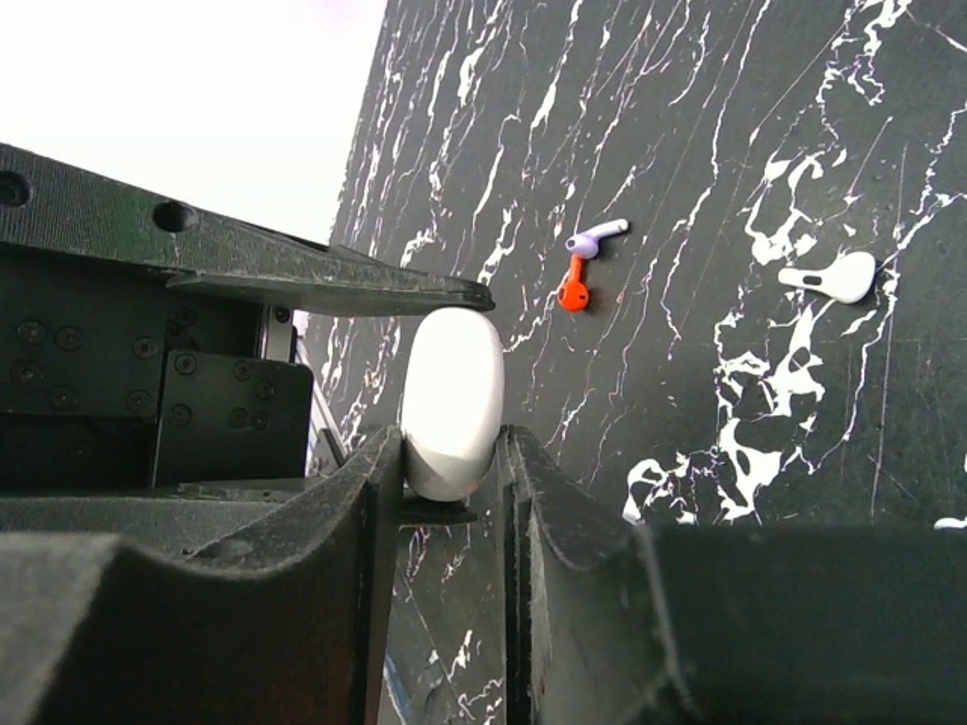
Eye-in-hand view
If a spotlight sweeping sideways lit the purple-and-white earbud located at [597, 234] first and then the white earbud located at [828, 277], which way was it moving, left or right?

right

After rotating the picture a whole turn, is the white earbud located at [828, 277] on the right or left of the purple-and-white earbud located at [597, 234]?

right

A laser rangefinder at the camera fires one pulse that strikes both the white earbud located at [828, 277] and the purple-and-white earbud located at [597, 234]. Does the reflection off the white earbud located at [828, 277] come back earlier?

yes

